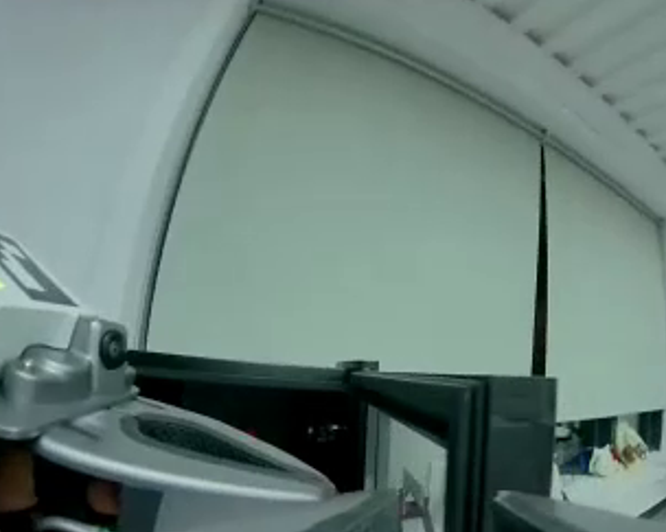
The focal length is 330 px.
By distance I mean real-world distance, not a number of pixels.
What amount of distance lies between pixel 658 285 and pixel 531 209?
1.700 metres

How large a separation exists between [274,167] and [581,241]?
181.5cm

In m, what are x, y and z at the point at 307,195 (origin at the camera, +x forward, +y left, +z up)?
(1.307, 0.099, 0.265)

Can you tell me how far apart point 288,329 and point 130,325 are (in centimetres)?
49.7

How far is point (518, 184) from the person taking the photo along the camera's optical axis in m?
1.662

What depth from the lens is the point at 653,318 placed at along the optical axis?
1.829m

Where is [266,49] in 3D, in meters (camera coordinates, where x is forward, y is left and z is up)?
(1.399, 0.327, 0.931)

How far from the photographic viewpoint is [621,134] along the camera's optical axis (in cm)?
174.9

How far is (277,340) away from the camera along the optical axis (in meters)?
1.156

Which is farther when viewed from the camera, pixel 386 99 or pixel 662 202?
pixel 662 202

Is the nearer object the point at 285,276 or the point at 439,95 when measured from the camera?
the point at 285,276

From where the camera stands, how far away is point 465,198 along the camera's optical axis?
60.25 inches

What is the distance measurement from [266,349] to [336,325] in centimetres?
26.6

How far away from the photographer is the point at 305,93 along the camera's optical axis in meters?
1.402

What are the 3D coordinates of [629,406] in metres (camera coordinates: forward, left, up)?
(1.545, -2.029, -0.942)

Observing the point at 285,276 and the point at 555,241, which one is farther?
the point at 555,241

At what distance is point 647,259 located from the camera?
195.9 centimetres

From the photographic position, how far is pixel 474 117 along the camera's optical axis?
1660 millimetres

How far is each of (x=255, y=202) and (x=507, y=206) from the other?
48.87 inches

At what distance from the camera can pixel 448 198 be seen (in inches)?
58.99

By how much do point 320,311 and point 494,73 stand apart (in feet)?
4.986
